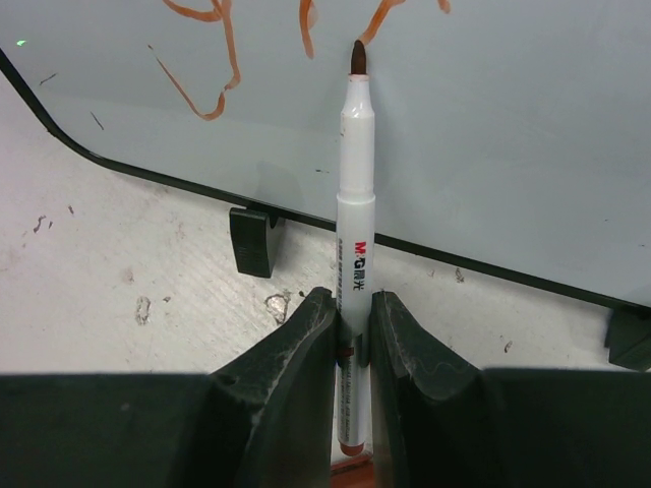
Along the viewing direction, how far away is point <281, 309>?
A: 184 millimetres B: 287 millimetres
A
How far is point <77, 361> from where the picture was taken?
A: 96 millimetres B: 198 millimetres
B
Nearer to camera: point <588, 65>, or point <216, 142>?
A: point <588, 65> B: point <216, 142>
A
